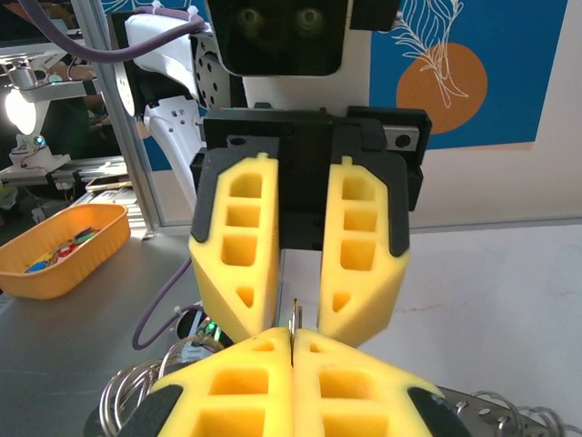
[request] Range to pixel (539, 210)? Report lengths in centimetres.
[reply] 76.2 cm
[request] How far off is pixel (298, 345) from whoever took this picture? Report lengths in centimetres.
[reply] 8.0 cm
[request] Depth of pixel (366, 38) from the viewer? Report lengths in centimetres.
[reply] 12.5 cm
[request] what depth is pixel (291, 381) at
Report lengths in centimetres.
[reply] 6.6 cm
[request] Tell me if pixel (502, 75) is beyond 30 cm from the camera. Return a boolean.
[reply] True
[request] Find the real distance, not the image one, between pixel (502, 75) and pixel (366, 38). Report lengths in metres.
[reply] 0.643 m
